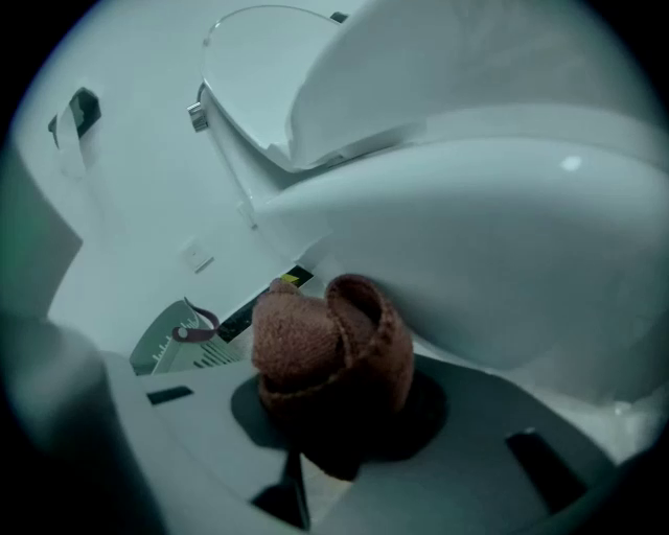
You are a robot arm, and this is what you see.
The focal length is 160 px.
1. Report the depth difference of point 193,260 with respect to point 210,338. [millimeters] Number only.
167
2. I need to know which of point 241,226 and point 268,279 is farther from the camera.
point 268,279
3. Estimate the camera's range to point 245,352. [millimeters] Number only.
489
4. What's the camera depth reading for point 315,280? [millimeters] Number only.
674
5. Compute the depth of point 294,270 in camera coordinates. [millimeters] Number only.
647
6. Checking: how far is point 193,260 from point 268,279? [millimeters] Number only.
281
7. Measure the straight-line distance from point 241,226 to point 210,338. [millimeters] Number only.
375
